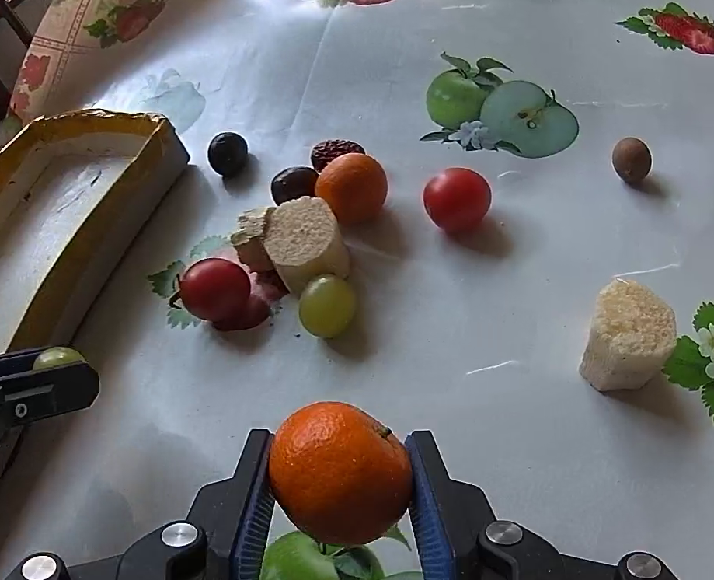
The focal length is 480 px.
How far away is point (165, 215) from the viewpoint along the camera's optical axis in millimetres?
280

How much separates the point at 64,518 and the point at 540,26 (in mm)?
416

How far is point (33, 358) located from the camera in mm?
167

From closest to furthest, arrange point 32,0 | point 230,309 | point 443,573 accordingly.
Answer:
point 443,573 < point 230,309 < point 32,0

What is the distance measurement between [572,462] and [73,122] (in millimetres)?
395

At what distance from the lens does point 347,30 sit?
0.31 meters

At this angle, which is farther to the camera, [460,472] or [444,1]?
[444,1]

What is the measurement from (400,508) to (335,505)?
0.63 inches

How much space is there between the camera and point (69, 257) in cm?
22.2

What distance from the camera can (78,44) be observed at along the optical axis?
1.315 feet

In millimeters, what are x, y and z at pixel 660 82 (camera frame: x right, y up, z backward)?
(197, 136, -244)

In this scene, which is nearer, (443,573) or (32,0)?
(443,573)

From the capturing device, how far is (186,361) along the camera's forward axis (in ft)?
0.71

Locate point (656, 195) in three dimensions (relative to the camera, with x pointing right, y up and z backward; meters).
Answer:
(0.152, 0.050, -0.207)

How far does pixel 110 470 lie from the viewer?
190 mm

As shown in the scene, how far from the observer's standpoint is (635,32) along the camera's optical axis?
27.0 centimetres

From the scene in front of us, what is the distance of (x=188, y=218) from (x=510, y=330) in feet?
0.63

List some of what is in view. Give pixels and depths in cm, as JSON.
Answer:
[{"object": "tray", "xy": [44, 236], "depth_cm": 30.1}]
